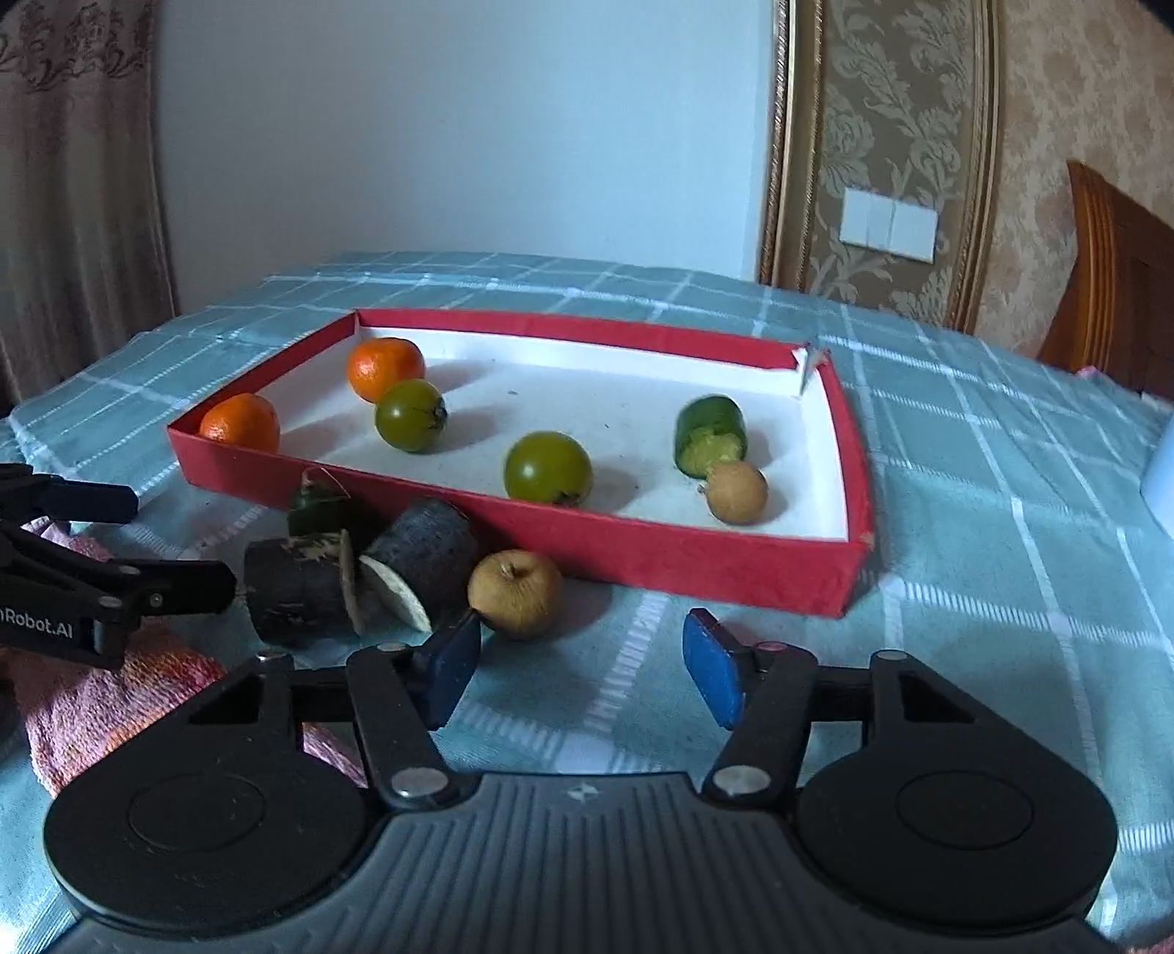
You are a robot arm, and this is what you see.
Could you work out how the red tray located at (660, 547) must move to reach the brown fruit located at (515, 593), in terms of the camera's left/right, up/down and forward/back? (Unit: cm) left: 4.5, down: 1.2, back: 1.4
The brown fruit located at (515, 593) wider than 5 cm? Nope
